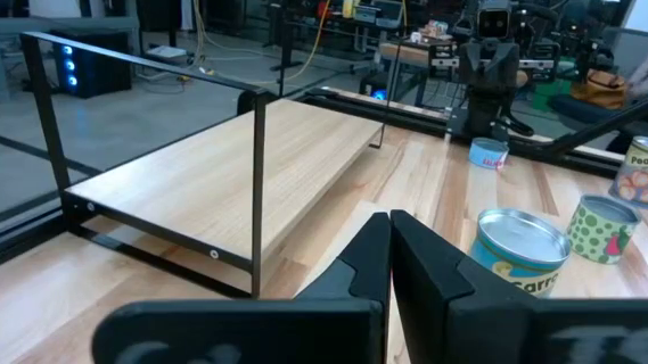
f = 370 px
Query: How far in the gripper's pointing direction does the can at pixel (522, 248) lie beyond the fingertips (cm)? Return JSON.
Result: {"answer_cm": 13.0}
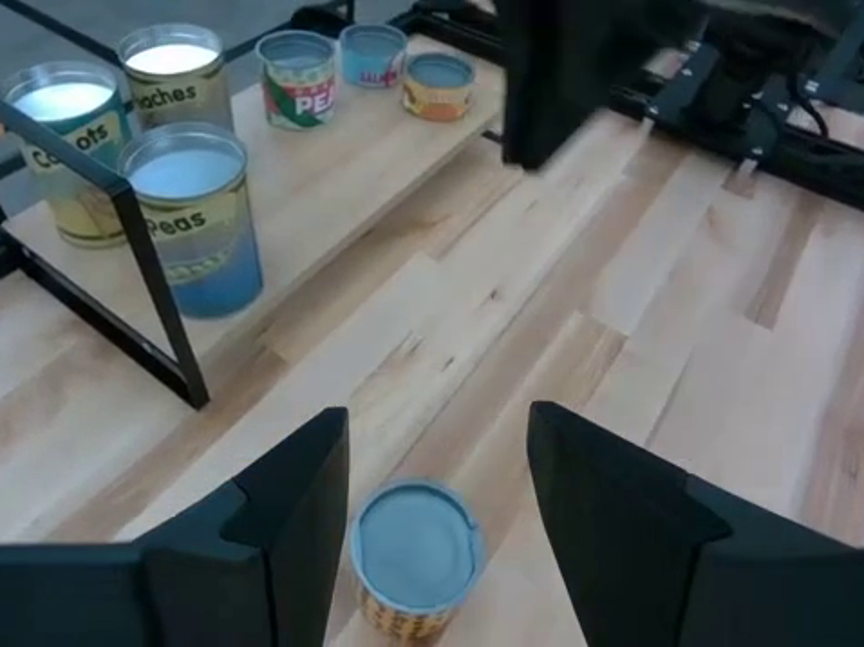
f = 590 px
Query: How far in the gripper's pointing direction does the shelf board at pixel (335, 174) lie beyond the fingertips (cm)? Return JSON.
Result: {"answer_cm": 39.3}
